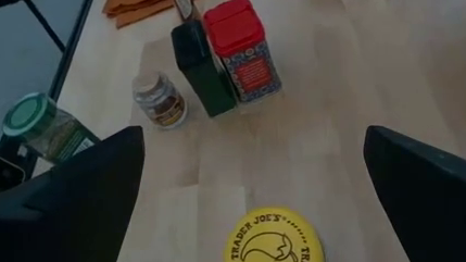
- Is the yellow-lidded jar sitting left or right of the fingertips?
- Going by the photo, right.
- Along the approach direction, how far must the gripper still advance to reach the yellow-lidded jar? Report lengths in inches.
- Around 1.4 inches to go.
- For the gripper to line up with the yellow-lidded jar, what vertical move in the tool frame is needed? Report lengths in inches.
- Jog 3.0 inches down.
